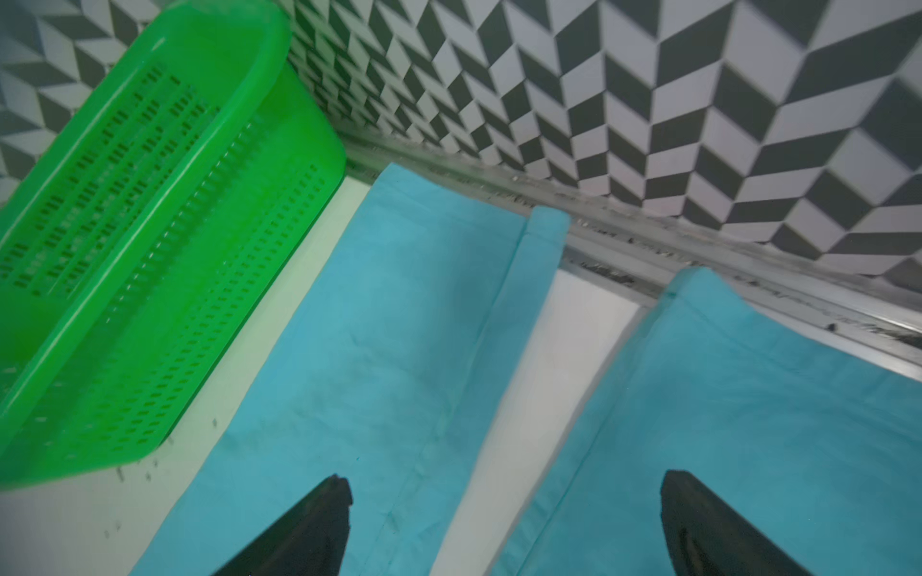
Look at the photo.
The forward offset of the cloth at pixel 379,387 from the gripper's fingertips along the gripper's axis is 10 centimeters.
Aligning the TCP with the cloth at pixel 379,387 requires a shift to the left.
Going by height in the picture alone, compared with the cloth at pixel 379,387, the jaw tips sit lower.
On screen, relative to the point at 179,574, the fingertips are higher.
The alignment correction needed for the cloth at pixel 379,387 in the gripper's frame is 7 centimeters to the left and 6 centimeters down.
